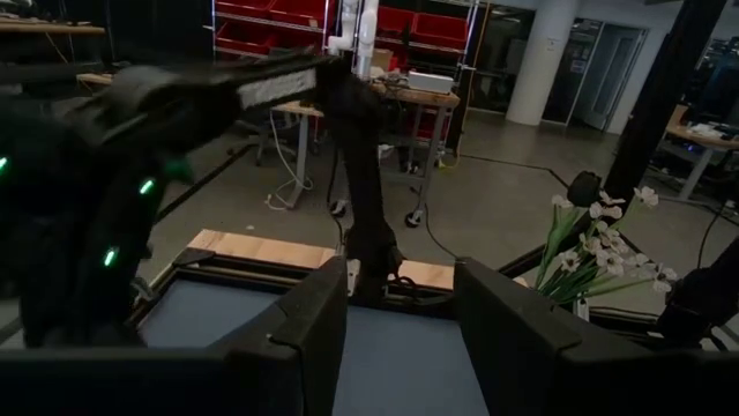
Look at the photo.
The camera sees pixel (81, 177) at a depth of 24.1 cm.
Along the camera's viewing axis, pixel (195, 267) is 71.3 cm out.
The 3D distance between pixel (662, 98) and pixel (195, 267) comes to 81.8 cm.
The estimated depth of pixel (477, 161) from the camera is 470.8 cm.
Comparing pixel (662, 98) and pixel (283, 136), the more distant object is pixel (283, 136).
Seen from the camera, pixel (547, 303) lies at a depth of 7.6 cm.
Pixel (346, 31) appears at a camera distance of 238.6 cm.
